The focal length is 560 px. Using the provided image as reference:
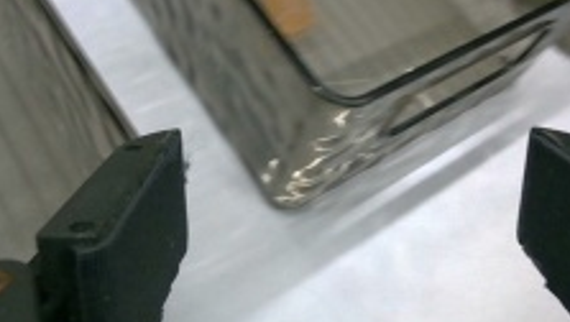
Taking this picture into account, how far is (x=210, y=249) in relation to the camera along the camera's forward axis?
0.20 m

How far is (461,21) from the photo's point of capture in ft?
0.92

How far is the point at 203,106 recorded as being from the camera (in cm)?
22.6

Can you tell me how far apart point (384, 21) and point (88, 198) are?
21.8 cm

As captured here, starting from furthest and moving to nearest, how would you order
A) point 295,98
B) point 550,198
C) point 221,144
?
point 221,144
point 295,98
point 550,198

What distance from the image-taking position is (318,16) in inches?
10.29

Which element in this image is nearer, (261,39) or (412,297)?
(261,39)

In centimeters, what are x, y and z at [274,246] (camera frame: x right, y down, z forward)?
(-0.3, 3.1, 20.5)

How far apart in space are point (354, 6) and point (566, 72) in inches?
4.62

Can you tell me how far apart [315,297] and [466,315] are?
0.06 meters

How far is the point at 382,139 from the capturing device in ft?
0.65

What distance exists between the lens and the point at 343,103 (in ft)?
0.48

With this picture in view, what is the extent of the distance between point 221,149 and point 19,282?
0.15 meters

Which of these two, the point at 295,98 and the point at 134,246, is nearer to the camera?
the point at 134,246

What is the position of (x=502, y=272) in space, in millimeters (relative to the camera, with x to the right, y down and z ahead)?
(86, 44, 218)

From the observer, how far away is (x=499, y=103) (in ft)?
0.86

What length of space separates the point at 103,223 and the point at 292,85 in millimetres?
92

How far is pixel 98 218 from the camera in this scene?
73 mm

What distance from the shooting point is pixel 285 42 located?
0.502 ft

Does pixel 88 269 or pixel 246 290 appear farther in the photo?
pixel 246 290

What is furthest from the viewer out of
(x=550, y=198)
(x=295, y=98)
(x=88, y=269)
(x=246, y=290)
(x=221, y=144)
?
(x=221, y=144)

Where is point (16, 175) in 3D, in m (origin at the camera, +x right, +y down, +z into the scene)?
(-0.093, 0.005, 0.197)

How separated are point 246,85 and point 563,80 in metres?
0.18
